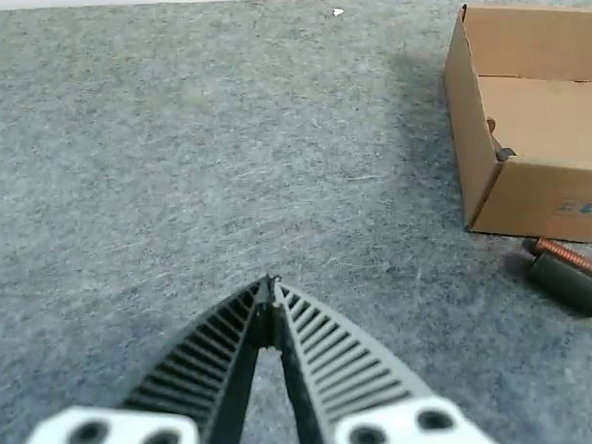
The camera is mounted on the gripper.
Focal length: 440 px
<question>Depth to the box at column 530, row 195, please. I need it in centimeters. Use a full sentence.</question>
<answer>The camera is separated from the box at column 530, row 195 by 20 cm.</answer>
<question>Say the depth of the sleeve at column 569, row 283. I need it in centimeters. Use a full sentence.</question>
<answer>The sleeve at column 569, row 283 lies at roughly 20 cm from the camera.</answer>
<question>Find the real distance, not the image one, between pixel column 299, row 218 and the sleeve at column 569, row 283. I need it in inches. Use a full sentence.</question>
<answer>The sleeve at column 569, row 283 lies at a distance from pixel column 299, row 218 of about 5 in.</answer>
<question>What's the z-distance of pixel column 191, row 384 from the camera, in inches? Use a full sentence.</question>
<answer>Along the camera's viewing axis, pixel column 191, row 384 is 3 in out.</answer>
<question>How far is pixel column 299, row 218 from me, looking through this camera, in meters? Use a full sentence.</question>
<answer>Pixel column 299, row 218 sits 0.24 m from the camera.</answer>
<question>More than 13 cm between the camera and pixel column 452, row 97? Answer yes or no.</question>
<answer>yes</answer>
